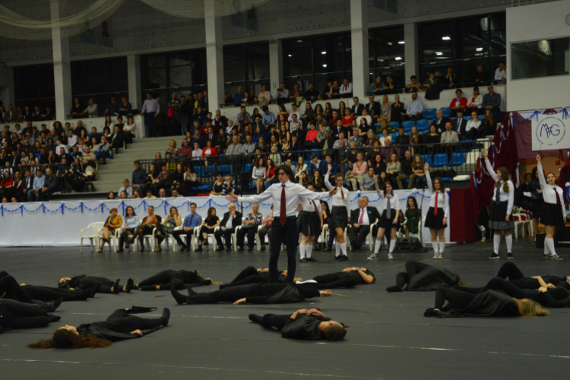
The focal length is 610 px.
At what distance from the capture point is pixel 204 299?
25.2ft

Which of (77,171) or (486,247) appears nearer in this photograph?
(486,247)

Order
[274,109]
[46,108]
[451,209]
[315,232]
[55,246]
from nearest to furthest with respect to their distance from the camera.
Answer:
[315,232] < [451,209] < [55,246] < [274,109] < [46,108]

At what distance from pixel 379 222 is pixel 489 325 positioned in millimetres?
7324

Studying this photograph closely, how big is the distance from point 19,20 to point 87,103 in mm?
14515

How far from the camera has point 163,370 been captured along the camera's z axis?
15.3ft

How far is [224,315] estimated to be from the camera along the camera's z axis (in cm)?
691

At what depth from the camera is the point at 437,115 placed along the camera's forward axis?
19.4 m

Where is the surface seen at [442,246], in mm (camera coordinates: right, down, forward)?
(3267, 1173, 12672)

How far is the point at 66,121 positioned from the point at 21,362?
2458 centimetres

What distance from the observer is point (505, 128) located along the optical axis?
54.0ft

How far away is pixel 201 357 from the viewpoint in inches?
198

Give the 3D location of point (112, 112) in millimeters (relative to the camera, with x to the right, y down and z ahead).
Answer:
(-7897, -3539, 28062)

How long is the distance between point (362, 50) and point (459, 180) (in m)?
8.07

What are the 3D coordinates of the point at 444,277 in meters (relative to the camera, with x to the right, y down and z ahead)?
(2.17, 1.19, 8.35)

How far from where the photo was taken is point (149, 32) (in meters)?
29.5

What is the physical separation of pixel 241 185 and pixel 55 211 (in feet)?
20.1

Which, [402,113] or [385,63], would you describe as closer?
[402,113]

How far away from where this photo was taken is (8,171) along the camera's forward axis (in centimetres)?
2347

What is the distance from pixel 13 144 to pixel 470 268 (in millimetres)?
21826

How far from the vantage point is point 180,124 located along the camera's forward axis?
90.1 ft

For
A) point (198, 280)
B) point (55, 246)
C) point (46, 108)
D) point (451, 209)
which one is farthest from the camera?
point (46, 108)

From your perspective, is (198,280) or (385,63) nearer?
(198,280)
